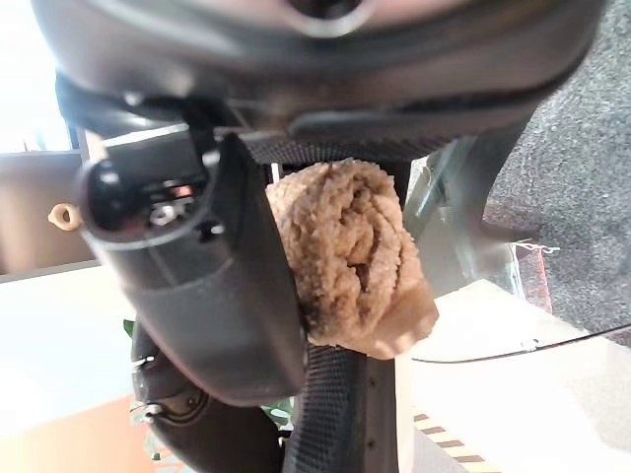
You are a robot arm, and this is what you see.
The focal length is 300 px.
Along the viewing direction, how far away is the spot at pixel (263, 145)? -> 8.7 centimetres.
Along the viewing direction, how far away is the spot at pixel (330, 241)? -> 9.0 centimetres.
Along the viewing direction, how far away is the spot at pixel (314, 383)? -> 16.0 centimetres.
Along the viewing direction, how far away is the spot at pixel (543, 165)? -> 53.8 centimetres.
Along the viewing direction, how far away is the spot at pixel (276, 229)? -> 7.5 centimetres.
Along the viewing direction, how far away is the spot at pixel (263, 257)? -> 6.8 centimetres.
Depth estimate for the spot at pixel (574, 295), please. -> 53.2 centimetres.
What's the 3D distance the spot at pixel (263, 145) to the spot at pixel (574, 295)? -> 66.8 centimetres.
